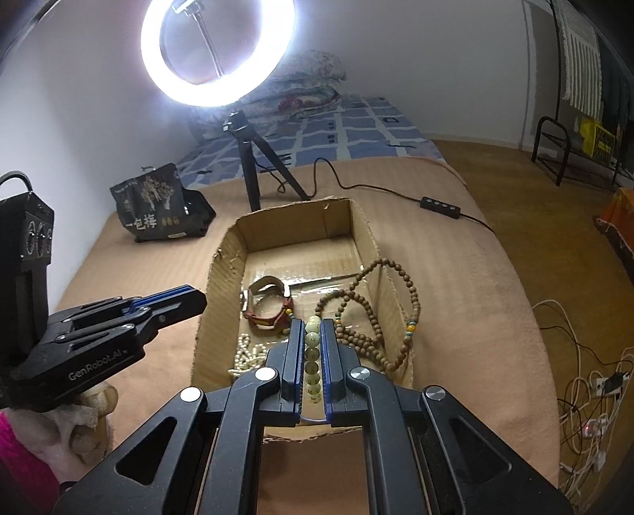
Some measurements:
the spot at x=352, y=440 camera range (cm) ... 16.9
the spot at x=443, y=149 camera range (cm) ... 125.6
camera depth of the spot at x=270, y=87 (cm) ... 85.4
